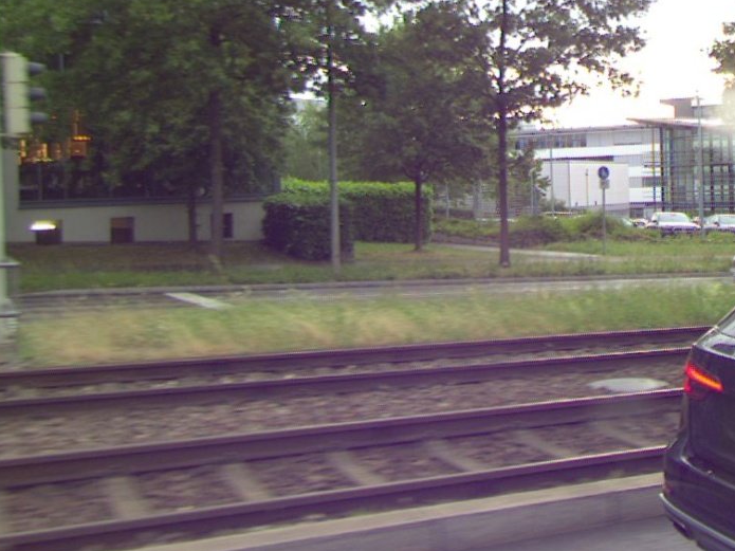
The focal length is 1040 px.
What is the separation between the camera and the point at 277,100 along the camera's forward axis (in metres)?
26.6

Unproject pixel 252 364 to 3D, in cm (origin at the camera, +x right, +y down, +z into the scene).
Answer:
(-104, 79, 1021)

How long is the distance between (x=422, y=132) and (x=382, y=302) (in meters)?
21.6

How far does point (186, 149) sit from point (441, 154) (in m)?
8.64

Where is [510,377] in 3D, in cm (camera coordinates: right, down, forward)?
(123, 83, 890)

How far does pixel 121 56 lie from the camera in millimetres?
22473

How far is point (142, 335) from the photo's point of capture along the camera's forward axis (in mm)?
11649

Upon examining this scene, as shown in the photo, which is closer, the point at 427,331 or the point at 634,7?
the point at 427,331

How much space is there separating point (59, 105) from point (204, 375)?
55.5 ft

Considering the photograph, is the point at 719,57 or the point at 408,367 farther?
the point at 719,57

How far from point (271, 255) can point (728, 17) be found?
16308mm

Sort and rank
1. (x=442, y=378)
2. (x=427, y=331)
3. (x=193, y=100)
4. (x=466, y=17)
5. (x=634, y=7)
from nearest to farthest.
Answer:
(x=442, y=378) < (x=427, y=331) < (x=466, y=17) < (x=634, y=7) < (x=193, y=100)

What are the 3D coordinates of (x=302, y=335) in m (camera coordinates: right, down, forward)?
(-0.66, 0.61, 11.58)

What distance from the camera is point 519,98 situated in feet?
93.8

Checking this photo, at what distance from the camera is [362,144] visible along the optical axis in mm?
32855

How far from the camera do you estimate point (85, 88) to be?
78.9 feet

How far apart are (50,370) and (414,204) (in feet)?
83.8

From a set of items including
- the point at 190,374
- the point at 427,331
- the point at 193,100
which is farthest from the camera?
the point at 193,100

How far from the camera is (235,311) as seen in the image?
12.1m

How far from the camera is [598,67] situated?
1047 inches

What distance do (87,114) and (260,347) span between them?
1806 cm

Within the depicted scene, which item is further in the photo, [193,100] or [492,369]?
[193,100]

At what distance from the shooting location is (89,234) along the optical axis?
34088 millimetres
